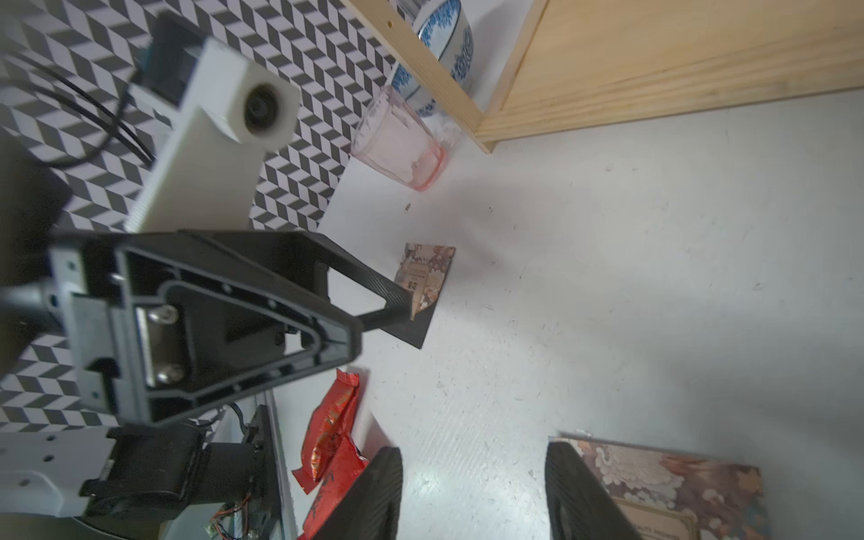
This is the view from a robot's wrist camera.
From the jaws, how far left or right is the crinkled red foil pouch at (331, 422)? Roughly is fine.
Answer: Left by 0.10m.
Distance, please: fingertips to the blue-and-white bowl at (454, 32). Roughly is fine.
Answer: 0.31m.
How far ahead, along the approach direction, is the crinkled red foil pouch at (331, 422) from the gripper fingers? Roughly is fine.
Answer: 0.12m.
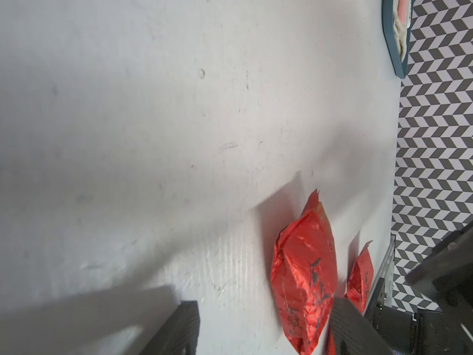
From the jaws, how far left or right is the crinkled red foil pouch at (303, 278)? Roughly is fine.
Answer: Right by 0.03m.
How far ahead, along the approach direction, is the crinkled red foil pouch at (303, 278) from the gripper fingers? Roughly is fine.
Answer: 0.03m.
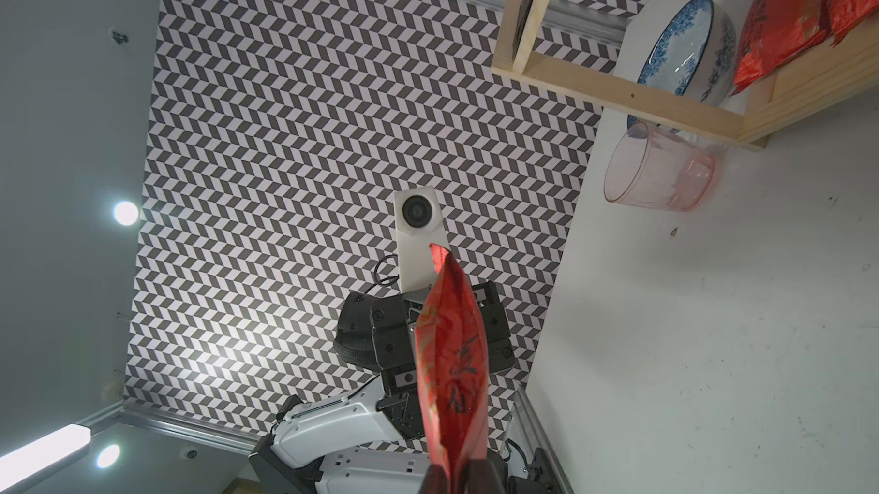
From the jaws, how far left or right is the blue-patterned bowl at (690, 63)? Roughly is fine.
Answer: Right by 0.23m.
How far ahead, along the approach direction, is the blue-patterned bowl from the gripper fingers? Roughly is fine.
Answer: 0.29m.
